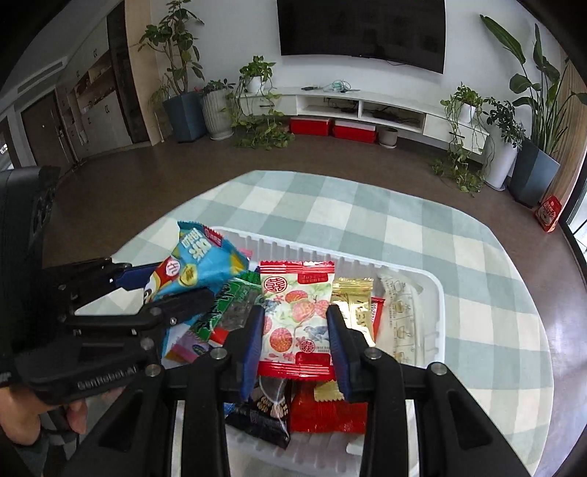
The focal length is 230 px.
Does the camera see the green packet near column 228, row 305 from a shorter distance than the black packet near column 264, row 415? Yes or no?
no
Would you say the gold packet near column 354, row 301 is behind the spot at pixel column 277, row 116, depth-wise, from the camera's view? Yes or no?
no
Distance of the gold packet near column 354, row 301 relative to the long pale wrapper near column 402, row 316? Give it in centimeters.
approx. 4.8 centimeters
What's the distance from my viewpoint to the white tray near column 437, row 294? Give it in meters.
approx. 0.173 meters
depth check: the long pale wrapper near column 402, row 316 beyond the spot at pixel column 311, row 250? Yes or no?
no
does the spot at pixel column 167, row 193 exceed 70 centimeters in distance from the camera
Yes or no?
yes
